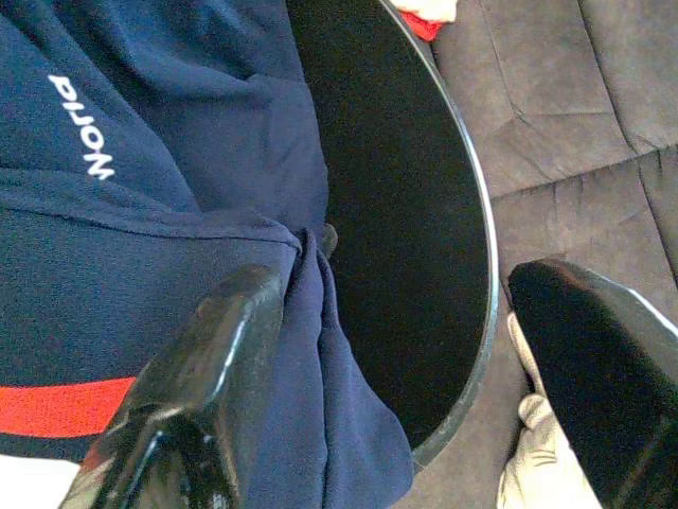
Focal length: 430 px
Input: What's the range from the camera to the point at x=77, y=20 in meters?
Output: approximately 0.156 metres
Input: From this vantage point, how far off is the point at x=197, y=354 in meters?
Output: approximately 0.064 metres
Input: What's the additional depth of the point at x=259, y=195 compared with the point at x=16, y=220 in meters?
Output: approximately 0.153 metres
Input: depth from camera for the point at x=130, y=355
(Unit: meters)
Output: approximately 0.111 metres
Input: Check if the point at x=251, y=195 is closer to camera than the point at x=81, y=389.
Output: no
